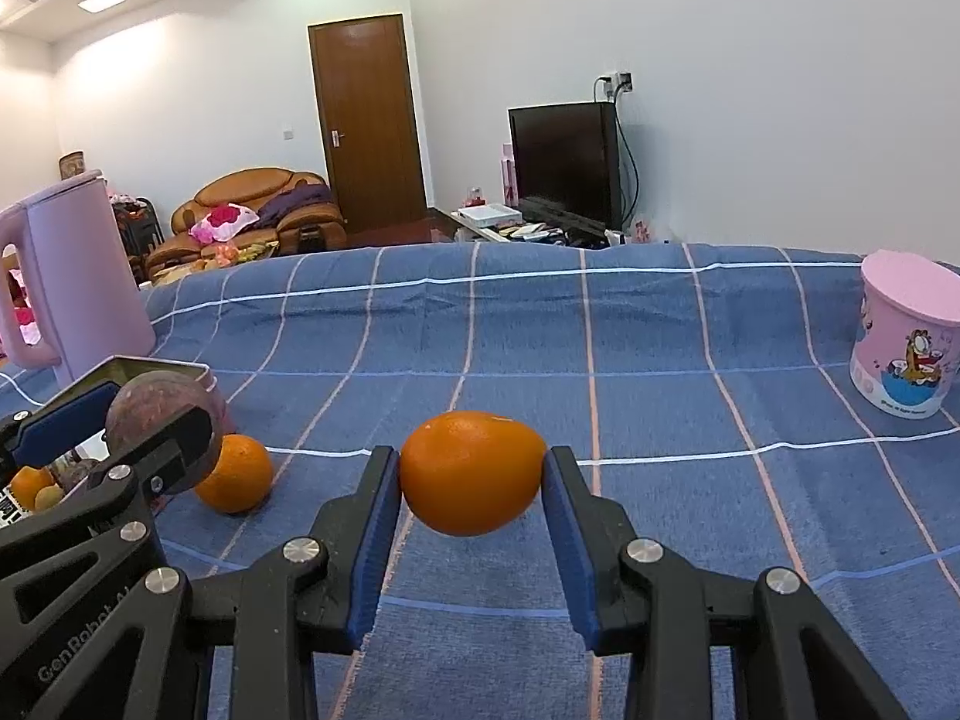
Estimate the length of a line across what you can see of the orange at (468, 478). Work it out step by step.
Real span ≈ 3.2 cm
Endpoints: (457, 535), (481, 412)
Apparent span = √((481 - 457)² + (535 - 412)²) = 125 px
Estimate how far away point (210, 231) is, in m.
2.944
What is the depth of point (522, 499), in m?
0.112
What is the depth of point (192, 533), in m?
0.208
